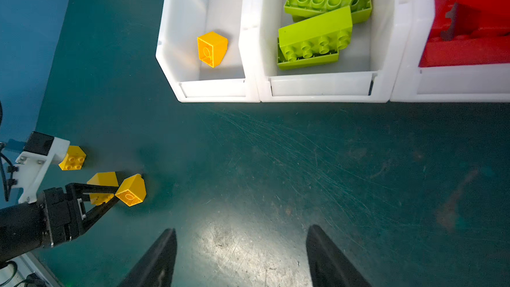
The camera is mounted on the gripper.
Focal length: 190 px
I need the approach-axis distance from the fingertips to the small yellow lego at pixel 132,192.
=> ~169 mm
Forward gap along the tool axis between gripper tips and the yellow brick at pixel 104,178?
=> ~197 mm
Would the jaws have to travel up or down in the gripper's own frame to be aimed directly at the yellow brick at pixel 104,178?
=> down
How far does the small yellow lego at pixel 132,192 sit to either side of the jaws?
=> left 161 mm
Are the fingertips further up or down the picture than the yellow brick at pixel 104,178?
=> down
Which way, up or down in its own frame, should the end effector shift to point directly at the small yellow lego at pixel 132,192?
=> down
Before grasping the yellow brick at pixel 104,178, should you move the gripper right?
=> no
